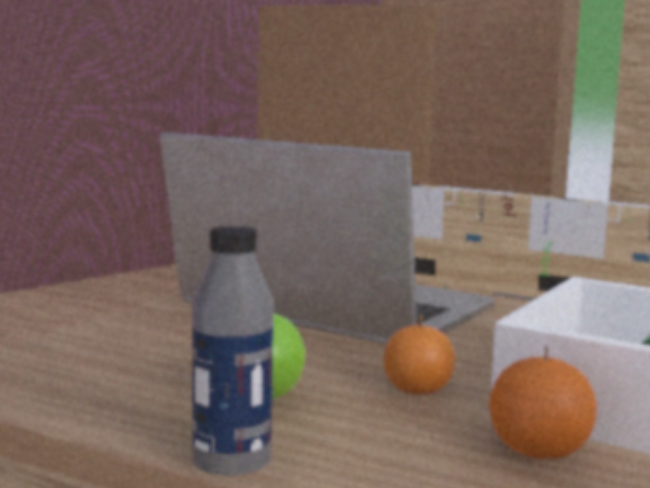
Q: Estimate the distance from the camera to the bottle located at (231, 358). (in meters) Roughly is fine.
A: about 0.54 m
Q: i need the depth for the laptop located at (310, 231)
(in meters) Roughly is fine.
A: about 0.85 m
Q: Quick one: depth of the spot at pixel (304, 179) in meters? Roughly is fine.
A: about 0.83 m
Q: I'd like to know which is nearer the camera: the spot at pixel (218, 185) or the spot at pixel (235, 390).
A: the spot at pixel (235, 390)
Q: How far from the laptop located at (310, 231) is the bottle located at (231, 358) in meters? Roughly is fine.
A: about 0.32 m
Q: the spot at pixel (634, 438) vs the spot at pixel (367, 226), which is further away
A: the spot at pixel (367, 226)
Q: what depth is the spot at pixel (392, 90) at
(in meters) Roughly is fine.
A: about 2.32 m
